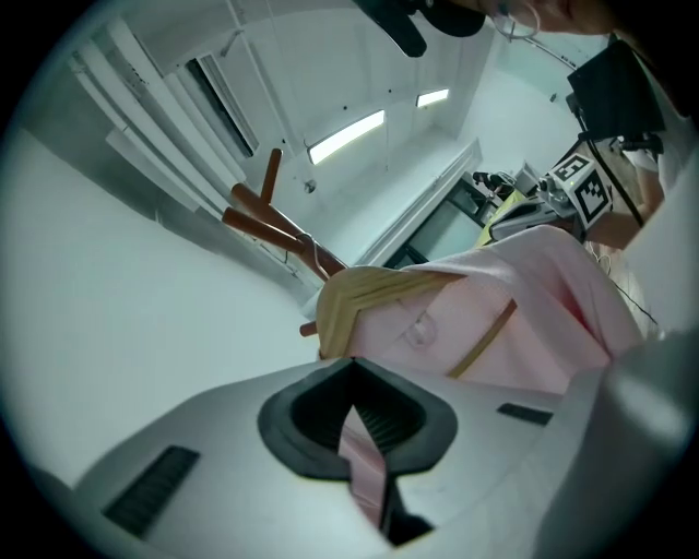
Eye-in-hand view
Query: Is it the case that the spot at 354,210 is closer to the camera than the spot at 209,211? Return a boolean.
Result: False
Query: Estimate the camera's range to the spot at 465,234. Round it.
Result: The depth is 2.4 meters.
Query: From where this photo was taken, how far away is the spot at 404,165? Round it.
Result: I'd say 2.5 meters.
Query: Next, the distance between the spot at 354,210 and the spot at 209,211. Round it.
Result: Around 1.8 meters.
